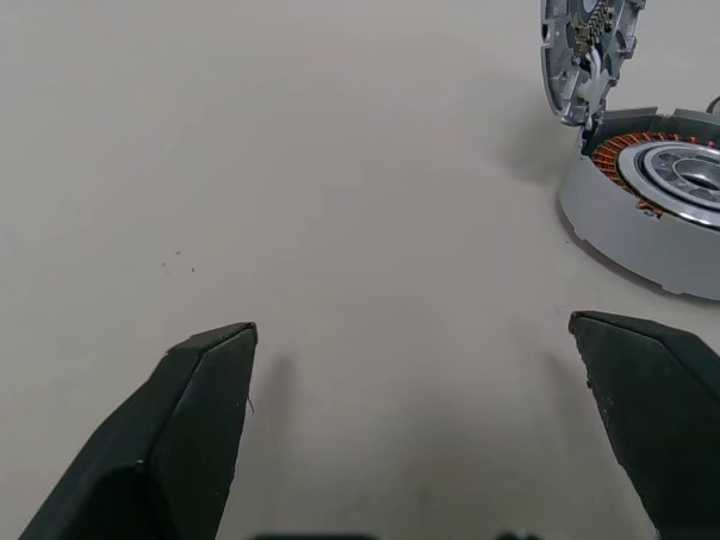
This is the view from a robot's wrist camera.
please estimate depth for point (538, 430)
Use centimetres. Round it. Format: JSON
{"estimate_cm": 12}
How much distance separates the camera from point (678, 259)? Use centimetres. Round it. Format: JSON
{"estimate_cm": 14}
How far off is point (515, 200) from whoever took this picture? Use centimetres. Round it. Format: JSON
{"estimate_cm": 18}
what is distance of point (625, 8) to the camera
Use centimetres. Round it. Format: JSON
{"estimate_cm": 18}
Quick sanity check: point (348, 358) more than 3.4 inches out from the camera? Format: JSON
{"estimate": true}
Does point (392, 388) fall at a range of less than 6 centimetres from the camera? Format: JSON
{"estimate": false}
